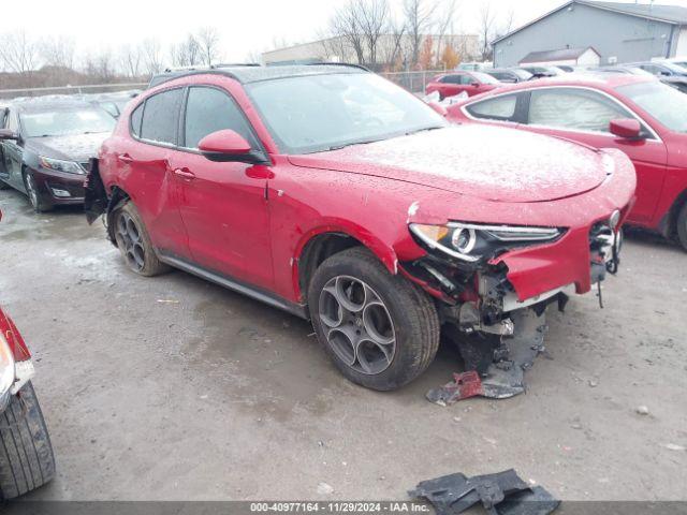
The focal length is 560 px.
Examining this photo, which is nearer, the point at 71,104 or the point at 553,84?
the point at 553,84

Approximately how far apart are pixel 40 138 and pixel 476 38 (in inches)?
2320

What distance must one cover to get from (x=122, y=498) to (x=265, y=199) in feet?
5.93

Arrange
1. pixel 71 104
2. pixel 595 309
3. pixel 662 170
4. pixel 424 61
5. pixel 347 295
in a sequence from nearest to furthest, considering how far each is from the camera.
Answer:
pixel 347 295, pixel 595 309, pixel 662 170, pixel 71 104, pixel 424 61

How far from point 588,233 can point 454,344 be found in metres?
1.20

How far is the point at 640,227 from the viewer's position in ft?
17.9

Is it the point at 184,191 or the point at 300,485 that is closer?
the point at 300,485

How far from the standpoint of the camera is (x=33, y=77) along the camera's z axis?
35812 mm

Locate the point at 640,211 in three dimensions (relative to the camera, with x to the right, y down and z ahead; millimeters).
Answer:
(2845, -437, 5336)

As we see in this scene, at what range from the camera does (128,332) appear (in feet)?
14.2

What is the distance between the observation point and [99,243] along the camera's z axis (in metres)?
6.88

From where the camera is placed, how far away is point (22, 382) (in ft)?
7.48

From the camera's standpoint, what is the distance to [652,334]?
3725 mm

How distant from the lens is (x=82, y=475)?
9.16 feet

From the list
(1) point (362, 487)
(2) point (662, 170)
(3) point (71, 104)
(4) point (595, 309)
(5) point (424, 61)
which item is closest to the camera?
(1) point (362, 487)

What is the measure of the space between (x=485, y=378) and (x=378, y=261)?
3.12ft

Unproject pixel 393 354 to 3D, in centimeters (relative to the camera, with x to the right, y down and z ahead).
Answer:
(27, 53, 305)

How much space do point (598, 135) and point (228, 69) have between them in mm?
3677

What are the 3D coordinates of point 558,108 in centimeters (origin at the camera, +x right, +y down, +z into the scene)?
(229, -158, 593)

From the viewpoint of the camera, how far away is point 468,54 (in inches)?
2181

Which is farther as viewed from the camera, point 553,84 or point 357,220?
point 553,84

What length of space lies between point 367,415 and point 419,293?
755 mm

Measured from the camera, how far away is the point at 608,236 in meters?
3.03
